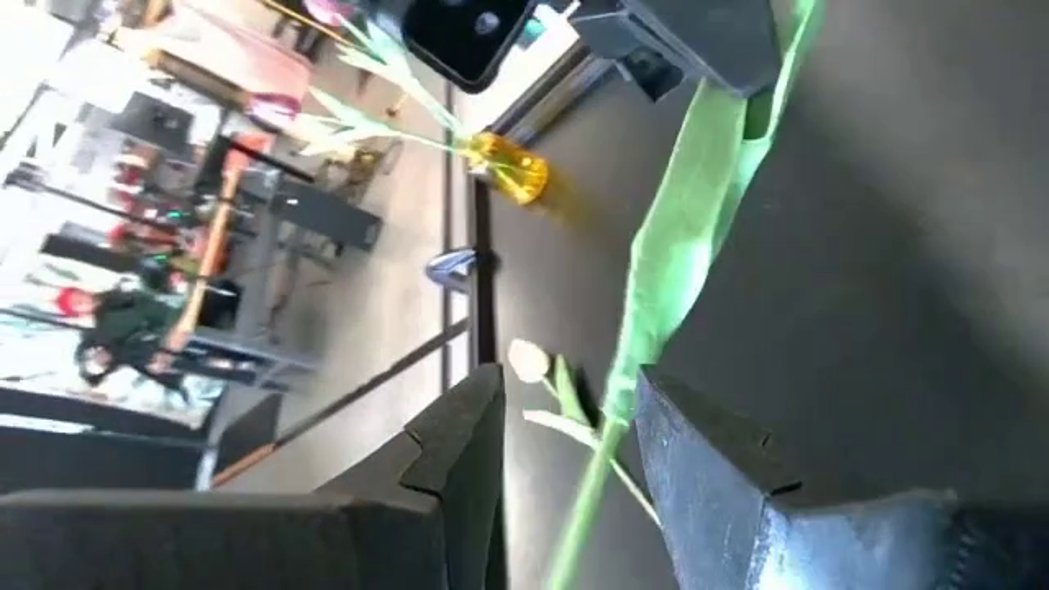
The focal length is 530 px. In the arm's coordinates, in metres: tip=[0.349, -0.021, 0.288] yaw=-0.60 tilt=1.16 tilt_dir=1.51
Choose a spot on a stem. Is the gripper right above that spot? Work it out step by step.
Stem: pixel (658, 312)
Going straight down, the gripper lands at: (981, 531)
Offset right in the image ≈ 0.011 m (as if seen from straight overhead; perspective puts the point's pixel left of the landing spot)
Offset up in the image ≈ 0.020 m
Image right, in the arm's axes = (cos(yaw), sin(yaw)) = (cos(-0.60), sin(-0.60)) = (0.825, -0.565)
Image up, in the arm's axes = (-sin(yaw), cos(yaw)) = (0.565, 0.825)
Move = offset right × image right + offset up × image up = 0.011 × (0.825, -0.565) + 0.020 × (0.565, 0.825) = (0.020, 0.010) m
Goal = tip + move = (0.349, -0.021) + (0.020, 0.010) = (0.369, -0.011) m
Distance to move = √(0.020² + 0.010²) = 0.022 m
Lined up (within 0.02 m)? 0.022 ≥ 0.02, so no
